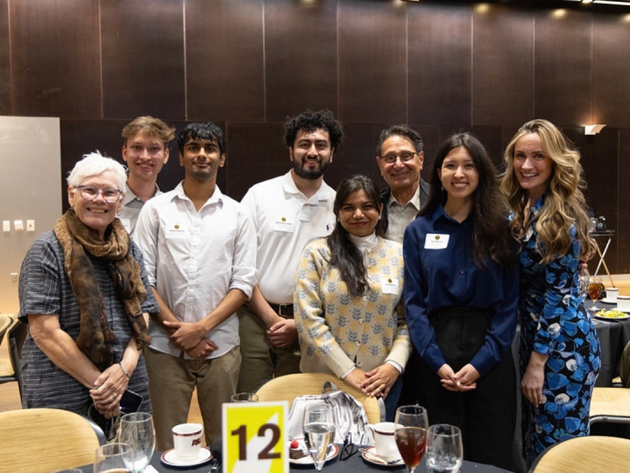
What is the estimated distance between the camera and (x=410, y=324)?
8.26 ft

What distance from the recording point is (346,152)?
7737mm

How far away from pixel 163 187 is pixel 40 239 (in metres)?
4.93

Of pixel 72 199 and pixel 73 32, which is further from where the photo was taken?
pixel 73 32

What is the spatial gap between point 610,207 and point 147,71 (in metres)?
6.82

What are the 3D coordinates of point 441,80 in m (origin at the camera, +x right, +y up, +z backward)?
(1.75, 2.15, -8.24)

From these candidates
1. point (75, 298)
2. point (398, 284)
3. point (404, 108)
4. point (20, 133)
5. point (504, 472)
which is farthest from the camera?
point (404, 108)

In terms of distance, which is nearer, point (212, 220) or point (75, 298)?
point (75, 298)

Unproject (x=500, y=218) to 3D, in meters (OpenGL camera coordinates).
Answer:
(0.78, 0.08, -2.51)

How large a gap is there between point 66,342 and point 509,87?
778cm

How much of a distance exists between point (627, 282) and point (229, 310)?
25.1ft

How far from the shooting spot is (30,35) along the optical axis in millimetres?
6742

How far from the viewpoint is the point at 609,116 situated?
353 inches

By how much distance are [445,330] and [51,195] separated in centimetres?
562

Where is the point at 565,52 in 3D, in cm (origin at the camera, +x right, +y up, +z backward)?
(366, 268, -877)

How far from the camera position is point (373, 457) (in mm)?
1627

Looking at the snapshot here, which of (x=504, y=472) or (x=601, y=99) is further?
(x=601, y=99)

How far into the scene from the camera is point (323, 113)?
3296 millimetres

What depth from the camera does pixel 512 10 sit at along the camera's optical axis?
848 centimetres

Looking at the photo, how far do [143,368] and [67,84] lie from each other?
5.46 meters

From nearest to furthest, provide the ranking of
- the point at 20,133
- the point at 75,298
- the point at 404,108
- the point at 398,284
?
the point at 75,298 < the point at 398,284 < the point at 20,133 < the point at 404,108

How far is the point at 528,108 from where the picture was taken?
340 inches

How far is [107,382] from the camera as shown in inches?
86.6
